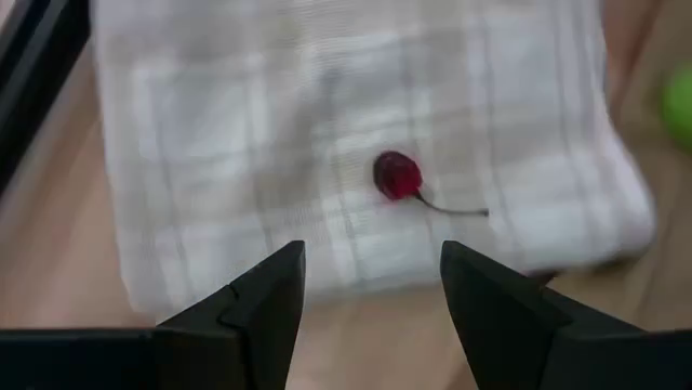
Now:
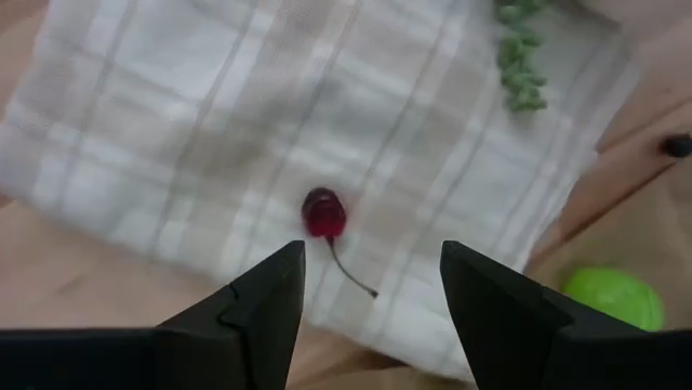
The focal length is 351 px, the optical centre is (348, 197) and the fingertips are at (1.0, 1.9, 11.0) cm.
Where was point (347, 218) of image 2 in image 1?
[418, 166]
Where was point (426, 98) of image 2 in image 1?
[415, 28]
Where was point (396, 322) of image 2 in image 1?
[524, 232]
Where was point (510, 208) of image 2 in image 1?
[555, 72]
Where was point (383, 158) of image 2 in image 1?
[414, 101]
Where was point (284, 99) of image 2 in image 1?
[306, 107]
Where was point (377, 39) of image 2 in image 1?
[348, 12]
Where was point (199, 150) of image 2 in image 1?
[266, 187]
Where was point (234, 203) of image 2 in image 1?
[318, 214]
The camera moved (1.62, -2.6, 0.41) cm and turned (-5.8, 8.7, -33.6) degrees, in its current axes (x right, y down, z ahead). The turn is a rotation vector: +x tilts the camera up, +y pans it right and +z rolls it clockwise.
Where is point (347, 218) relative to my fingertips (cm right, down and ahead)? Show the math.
Same point in image 1: (418, 166)
Lens distortion: small
Without the rotation = (418, 166) rotated by (5.8, -8.7, 33.6) degrees = (382, 161)
Disparity in y = 161 - 218 = -57 px
Pixels from centre = 161 - 197 = -36 px
Depth = (focal length × move down - pixels from centre × move ahead) / disparity = (351 × (-2.6) - (-36) × 0.41) / (-57) = (-912.6 - (-14.76)) / (-57) = -897.84 / (-57) = 15.8 cm
Right of the camera = (x - centre x) × depth / focal length = (347 - 348) × 15.8 / 351 = 0.0 cm
Down from the camera = (y - centre y) × depth / focal length = (218 - 197) × 15.8 / 351 = 0.9 cm
From the fingertips = (right, down, depth) - fingertips = (0.0, 0.9, 15.8) - (1.0, 1.9, 11.0) = (-1.0, -1.0, 4.8) cm
Between the fingers? no
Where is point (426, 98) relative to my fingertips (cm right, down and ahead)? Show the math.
Same point in image 1: (415, 28)
Lens distortion: small
Without the rotation = (415, 28) rotated by (5.8, -8.7, 33.6) degrees = (458, 44)
Disparity in y = 44 - 98 = -54 px
Pixels from centre = 44 - 197 = -153 px
Depth = (focal length × move down - pixels from centre × move ahead) / disparity = (351 × (-2.6) - (-153) × 0.41) / (-54) = (-912.6 - (-62.73)) / (-54) = -849.87 / (-54) = 15.7 cm
Right of the camera = (x - centre x) × depth / focal length = (426 - 348) × 15.7 / 351 = 3.5 cm
Down from the camera = (y - centre y) × depth / focal length = (98 - 197) × 15.7 / 351 = -4.4 cm
From the fingertips = (right, down, depth) - fingertips = (3.5, -4.4, 15.7) - (1.0, 1.9, 11.0) = (2.5, -6.3, 4.7) cm
Between the fingers? no
